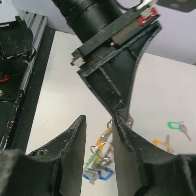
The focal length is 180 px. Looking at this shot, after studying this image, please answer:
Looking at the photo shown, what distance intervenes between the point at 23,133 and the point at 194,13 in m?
0.724

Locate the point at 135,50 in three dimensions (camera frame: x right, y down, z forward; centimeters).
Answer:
(4.0, -5.1, 18.7)

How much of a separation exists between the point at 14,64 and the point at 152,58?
0.521 meters

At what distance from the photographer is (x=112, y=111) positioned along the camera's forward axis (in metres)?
0.212

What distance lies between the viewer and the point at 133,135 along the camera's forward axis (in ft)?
0.323

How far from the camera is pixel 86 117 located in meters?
0.460

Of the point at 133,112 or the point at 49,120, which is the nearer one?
the point at 49,120

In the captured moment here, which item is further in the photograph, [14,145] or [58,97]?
[58,97]

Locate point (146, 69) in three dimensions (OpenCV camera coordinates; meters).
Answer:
(0.184, -0.107, 0.658)

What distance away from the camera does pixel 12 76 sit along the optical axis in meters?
0.456

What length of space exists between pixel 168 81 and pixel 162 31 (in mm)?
225

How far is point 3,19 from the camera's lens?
1.157 feet

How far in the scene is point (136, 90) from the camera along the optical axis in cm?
57.3

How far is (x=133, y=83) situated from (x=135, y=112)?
32.8cm

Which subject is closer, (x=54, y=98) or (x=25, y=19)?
(x=54, y=98)

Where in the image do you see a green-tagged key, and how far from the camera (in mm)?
(173, 124), 529 mm

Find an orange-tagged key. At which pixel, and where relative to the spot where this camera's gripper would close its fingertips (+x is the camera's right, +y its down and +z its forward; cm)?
(165, 144), offset (18.3, 11.0, 32.6)

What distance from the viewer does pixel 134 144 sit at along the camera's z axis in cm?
8.4

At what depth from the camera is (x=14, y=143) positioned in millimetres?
377
